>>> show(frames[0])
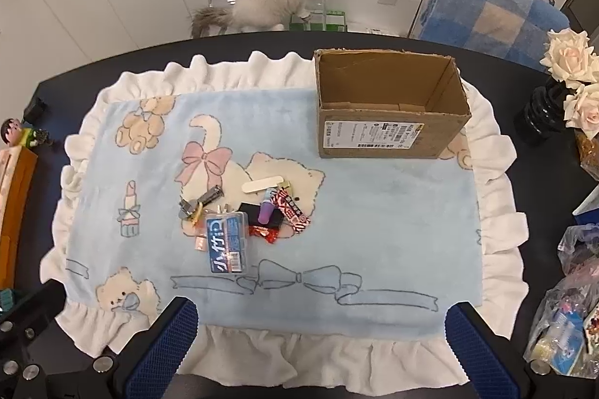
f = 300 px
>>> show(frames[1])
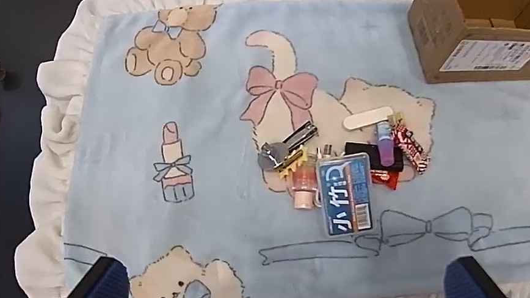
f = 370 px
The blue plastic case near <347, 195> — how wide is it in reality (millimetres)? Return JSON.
{"answer_mm": 52}
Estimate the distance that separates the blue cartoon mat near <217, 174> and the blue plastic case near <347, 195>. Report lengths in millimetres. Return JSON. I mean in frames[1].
{"answer_mm": 151}
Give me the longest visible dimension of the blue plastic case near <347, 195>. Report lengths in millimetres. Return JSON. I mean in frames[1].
{"answer_mm": 83}
